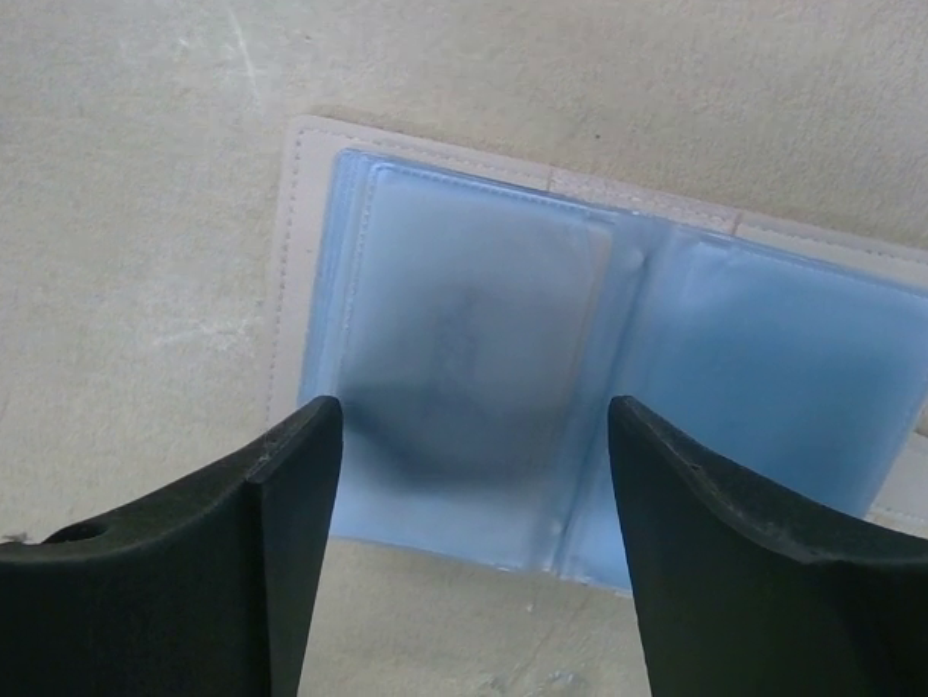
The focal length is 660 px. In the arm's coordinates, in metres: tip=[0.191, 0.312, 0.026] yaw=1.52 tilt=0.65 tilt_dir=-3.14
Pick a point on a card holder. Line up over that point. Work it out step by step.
Card holder: at (514, 302)
Going straight down, the gripper lands at: (477, 389)
Gap right in the image: about 0.009 m
Gap up in the image: about 0.022 m
Image right, in the arm's axes = (cos(yaw), sin(yaw)) = (cos(1.52), sin(1.52)) = (0.051, 0.999)
Image up, in the arm's axes = (-sin(yaw), cos(yaw)) = (-0.999, 0.051)
Move = gap right * image right + gap up * image up = 0.009 * (0.051, 0.999) + 0.022 * (-0.999, 0.051) = (-0.022, 0.010) m
Goal = tip + move = (0.191, 0.312) + (-0.022, 0.010) = (0.169, 0.322) m
Distance to move = sqrt((-0.022)^2 + 0.010^2) = 0.024 m
Lined up already (within 0.02 m)? 0.024 >= 0.02, so no
